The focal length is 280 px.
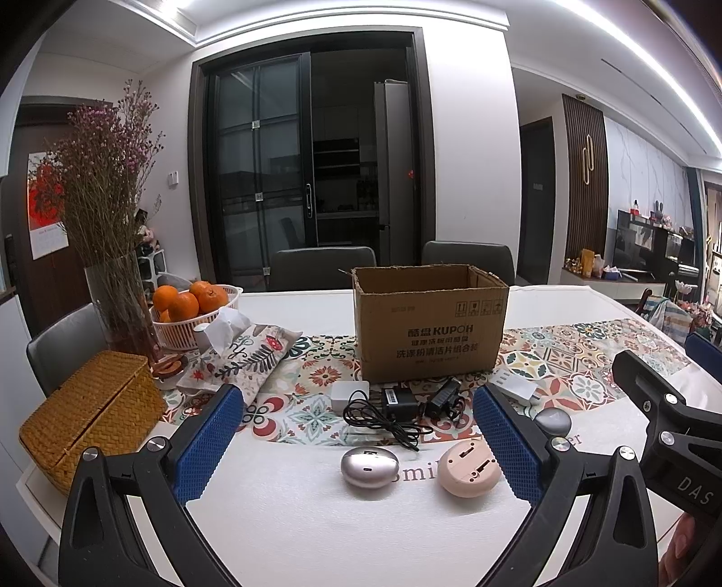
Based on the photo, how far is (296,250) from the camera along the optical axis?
36.42 inches

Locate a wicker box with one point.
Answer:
[90,411]

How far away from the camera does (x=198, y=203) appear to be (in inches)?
60.14

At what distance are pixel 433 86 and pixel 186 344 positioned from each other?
1746mm

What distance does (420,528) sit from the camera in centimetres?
20.3

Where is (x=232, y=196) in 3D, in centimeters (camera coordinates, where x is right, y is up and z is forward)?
(-83.7, 73.5, 160.9)

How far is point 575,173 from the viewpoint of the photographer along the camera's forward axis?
6.366 feet

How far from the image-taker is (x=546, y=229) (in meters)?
2.64

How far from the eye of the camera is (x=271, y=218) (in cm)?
167.2

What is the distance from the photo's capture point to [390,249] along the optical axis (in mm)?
1859

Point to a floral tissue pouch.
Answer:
[243,356]

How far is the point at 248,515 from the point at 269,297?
2.206 ft

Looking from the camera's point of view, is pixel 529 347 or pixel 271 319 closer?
pixel 529 347

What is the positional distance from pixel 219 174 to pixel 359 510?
76.75 inches

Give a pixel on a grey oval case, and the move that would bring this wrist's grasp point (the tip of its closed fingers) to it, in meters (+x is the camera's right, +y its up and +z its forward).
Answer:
[551,421], offset (0.252, -0.114, 0.143)

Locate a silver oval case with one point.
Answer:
(369, 466)

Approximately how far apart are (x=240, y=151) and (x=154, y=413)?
172.5cm

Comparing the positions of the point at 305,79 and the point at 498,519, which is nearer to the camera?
the point at 498,519

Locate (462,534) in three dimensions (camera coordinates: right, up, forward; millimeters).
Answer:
(101, -221, 187)

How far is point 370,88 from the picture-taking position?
2253 millimetres

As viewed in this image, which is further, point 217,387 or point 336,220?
point 336,220

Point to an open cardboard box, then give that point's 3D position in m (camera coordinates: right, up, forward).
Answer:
[430, 323], at (0.103, -0.023, 0.382)

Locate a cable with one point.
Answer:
[397, 408]
